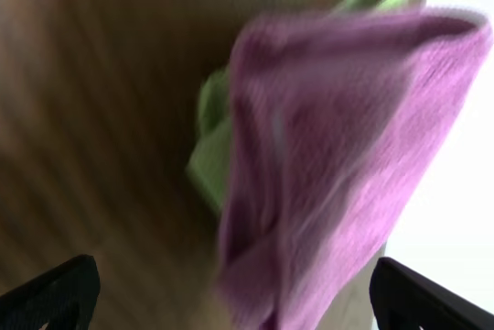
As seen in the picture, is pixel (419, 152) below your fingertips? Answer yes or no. No.
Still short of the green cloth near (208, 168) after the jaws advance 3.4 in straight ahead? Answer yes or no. No.
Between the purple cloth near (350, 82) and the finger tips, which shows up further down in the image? The finger tips.
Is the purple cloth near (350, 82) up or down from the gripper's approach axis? Up.
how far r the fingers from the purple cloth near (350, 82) Approximately 3 in.
